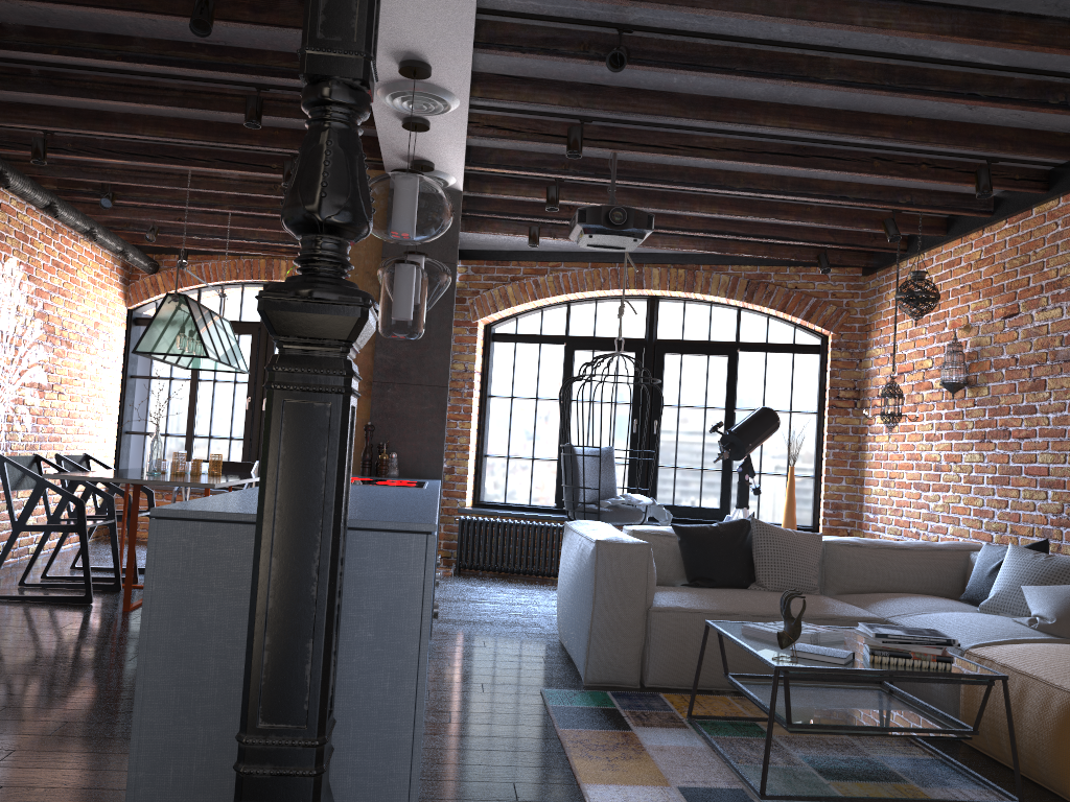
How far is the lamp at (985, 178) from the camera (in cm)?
490.0
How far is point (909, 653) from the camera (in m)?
3.05
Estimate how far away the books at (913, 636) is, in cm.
306.7
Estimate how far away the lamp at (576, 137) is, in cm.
469.4
